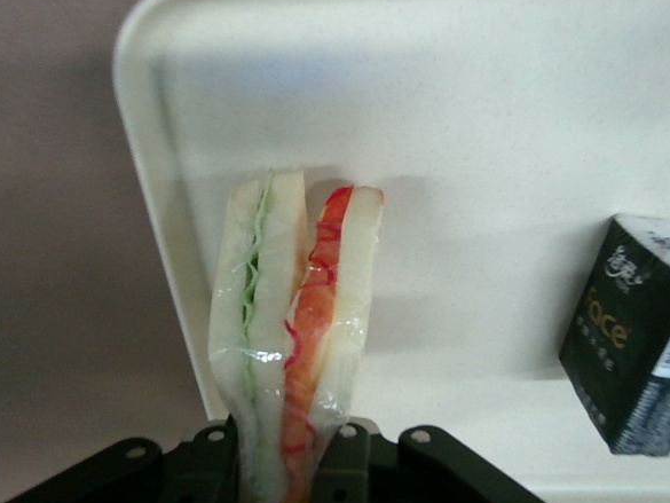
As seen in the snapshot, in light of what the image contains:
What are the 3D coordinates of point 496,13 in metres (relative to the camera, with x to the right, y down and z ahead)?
(0.055, -0.081, 0.148)

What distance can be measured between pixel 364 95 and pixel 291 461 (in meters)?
0.123

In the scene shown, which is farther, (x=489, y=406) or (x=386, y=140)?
(x=489, y=406)

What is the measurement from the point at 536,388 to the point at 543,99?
141 millimetres

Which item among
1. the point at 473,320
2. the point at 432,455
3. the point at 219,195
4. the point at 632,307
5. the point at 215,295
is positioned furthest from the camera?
the point at 473,320

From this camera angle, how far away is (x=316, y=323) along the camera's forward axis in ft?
0.393

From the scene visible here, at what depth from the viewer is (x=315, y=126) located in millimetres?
169

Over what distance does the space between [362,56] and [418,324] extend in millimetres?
119

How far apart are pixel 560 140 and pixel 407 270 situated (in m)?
0.079

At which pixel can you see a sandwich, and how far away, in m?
(297, 301), 0.123 m

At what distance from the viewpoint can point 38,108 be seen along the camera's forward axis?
0.577 ft

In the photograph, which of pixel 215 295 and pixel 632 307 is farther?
pixel 632 307

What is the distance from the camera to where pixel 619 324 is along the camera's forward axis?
16.2cm

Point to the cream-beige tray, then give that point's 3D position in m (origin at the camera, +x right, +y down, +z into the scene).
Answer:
(490, 119), at (0.058, -0.049, 0.163)

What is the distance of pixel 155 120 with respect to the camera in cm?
17.1

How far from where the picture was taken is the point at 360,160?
0.174 metres

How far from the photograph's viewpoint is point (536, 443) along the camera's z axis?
0.778 feet

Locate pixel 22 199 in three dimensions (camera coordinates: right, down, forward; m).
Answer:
(-0.135, -0.022, 0.194)

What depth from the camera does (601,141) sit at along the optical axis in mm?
164
